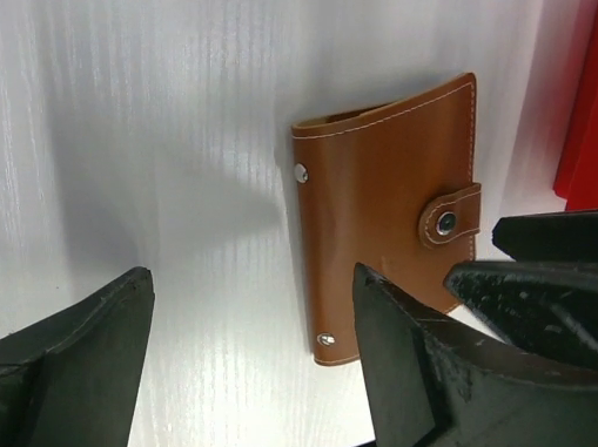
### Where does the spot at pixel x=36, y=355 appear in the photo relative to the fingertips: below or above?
Below.

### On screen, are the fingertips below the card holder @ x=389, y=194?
Yes.

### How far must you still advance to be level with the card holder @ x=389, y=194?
32 millimetres.

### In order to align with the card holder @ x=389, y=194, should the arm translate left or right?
Right.

